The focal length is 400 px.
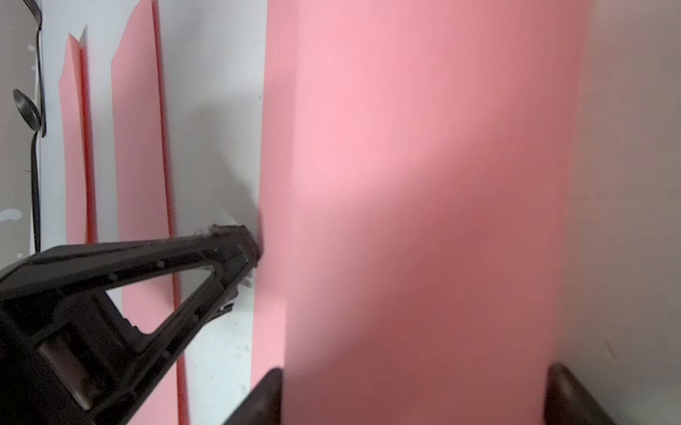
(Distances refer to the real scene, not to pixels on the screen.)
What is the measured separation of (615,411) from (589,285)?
2.5cm

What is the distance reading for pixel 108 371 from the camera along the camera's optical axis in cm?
17.4

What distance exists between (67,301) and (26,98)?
1.747 feet

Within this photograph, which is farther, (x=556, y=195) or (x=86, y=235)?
(x=86, y=235)

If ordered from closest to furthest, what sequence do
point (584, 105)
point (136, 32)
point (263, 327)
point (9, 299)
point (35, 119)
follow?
point (584, 105)
point (9, 299)
point (263, 327)
point (136, 32)
point (35, 119)

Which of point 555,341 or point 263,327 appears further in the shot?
point 263,327

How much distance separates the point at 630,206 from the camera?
0.252 ft

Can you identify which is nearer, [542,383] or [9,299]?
[542,383]

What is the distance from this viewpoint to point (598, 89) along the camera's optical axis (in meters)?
0.079

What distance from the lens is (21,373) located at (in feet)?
0.534

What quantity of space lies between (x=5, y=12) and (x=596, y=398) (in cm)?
86.9

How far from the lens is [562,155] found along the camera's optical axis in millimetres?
84

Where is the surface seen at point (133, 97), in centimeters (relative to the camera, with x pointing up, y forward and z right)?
(7.9, 31.2, -14.5)

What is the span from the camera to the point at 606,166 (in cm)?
7.9

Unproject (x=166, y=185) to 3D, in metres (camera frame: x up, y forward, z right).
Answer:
(0.018, 0.271, -0.104)

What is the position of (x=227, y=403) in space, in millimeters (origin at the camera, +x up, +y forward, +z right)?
(-84, 217, -51)

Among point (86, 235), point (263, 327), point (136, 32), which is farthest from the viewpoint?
point (86, 235)

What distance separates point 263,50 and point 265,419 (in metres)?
0.141

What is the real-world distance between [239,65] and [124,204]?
180mm

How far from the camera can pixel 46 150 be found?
55.9 cm

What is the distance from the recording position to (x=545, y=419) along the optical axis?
92 millimetres

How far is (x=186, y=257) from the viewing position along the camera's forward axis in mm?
179
